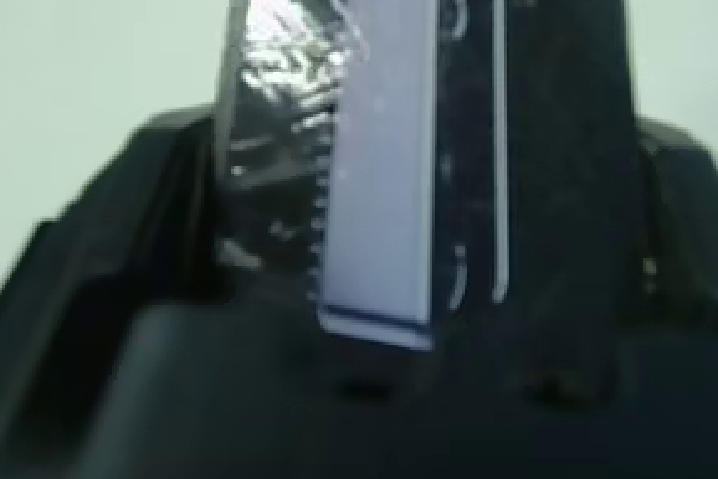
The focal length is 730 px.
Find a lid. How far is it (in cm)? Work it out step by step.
Location: (428, 63)
Endpoints: (225, 56), (625, 42)
Apparent span = √((625 - 225)² + (56 - 42)²) = 400 px
Real span ≈ 5.3 cm
Distance from the camera = focal length × real span / apparent span = 730 × 5.3 / 400 = 9.7 cm
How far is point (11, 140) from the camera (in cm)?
35.9
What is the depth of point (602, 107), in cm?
9.2
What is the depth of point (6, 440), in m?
0.064
